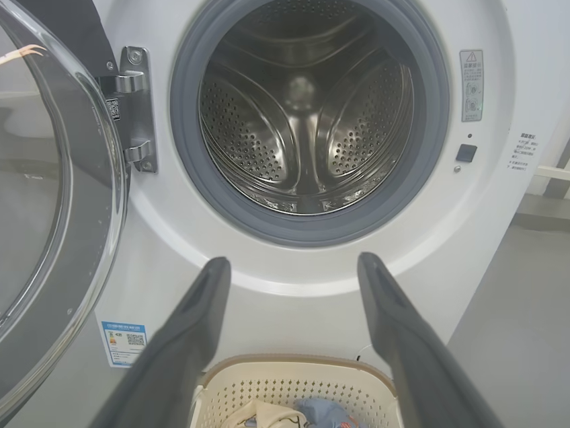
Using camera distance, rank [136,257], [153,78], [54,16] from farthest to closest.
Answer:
[136,257]
[153,78]
[54,16]

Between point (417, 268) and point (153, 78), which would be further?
point (417, 268)

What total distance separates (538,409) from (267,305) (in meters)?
0.548

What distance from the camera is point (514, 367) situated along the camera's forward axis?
66.0cm

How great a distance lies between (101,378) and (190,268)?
0.978 feet

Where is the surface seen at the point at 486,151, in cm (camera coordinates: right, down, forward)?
(24.8, -7.7, 39.0)

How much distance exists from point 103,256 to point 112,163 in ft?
0.233

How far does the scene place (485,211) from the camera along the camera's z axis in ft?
1.365

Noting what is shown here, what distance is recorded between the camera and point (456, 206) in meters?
0.430

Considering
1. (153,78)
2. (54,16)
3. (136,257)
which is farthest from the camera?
(136,257)

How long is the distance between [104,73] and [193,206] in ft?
0.593

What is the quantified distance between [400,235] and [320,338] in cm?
21.6

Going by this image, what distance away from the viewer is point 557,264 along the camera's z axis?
100.8 centimetres

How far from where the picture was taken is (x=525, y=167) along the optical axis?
38.7 cm

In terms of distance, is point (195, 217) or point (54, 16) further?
point (195, 217)

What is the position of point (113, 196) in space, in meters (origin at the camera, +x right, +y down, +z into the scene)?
(-0.124, -0.013, 0.245)

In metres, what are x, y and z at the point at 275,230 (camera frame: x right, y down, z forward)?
(-0.013, 0.023, 0.454)

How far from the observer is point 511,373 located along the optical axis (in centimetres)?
64.7

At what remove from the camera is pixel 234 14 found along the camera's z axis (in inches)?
12.47

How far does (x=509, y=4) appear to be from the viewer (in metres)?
0.296

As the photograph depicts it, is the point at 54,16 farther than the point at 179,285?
No

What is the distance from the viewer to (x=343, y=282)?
494mm

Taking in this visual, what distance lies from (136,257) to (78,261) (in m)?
0.194
